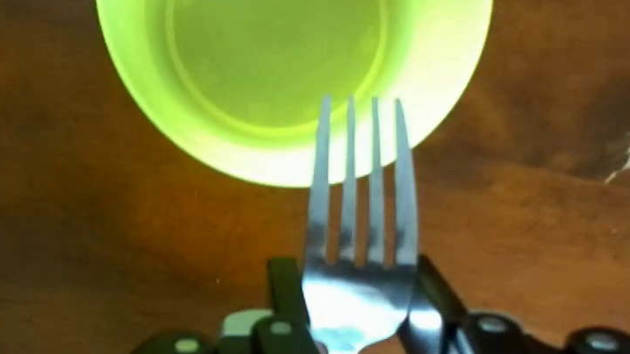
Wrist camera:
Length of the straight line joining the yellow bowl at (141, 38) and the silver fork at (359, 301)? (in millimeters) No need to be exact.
115 mm
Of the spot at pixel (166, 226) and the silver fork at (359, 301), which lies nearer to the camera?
The silver fork at (359, 301)
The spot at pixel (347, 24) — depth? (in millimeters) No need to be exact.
248 mm
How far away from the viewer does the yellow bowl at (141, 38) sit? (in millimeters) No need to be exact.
210 mm
